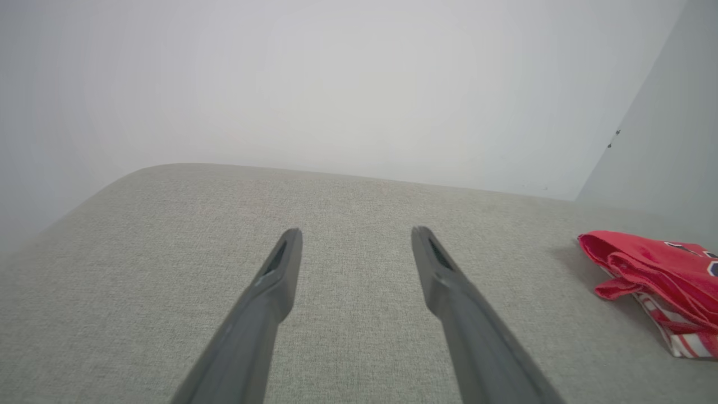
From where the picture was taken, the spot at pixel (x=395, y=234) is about 0.336 m away.
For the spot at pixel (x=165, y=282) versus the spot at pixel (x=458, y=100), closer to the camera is the spot at pixel (x=165, y=282).
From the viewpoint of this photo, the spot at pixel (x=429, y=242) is 0.095 m away.
